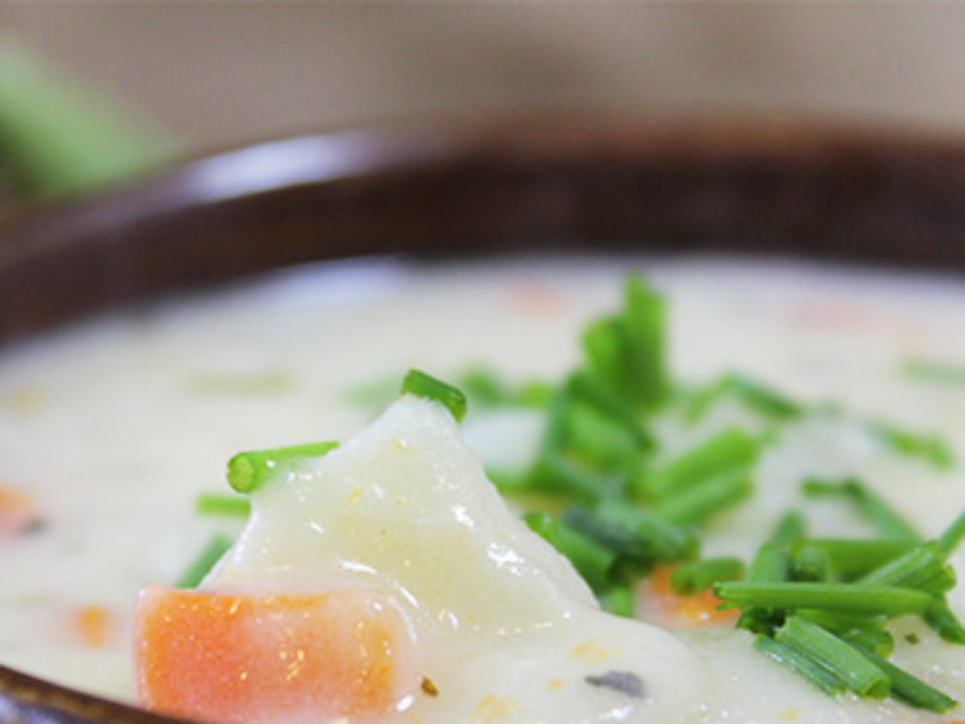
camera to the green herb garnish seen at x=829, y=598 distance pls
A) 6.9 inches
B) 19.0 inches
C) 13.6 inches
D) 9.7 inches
A) 6.9 inches
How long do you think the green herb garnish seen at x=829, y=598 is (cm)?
1.2 centimetres
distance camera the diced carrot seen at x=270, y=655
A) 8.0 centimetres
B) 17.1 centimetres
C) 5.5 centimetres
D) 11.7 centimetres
B) 17.1 centimetres
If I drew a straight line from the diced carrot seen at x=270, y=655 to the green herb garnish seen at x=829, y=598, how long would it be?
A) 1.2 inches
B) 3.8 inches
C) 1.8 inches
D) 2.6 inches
A) 1.2 inches
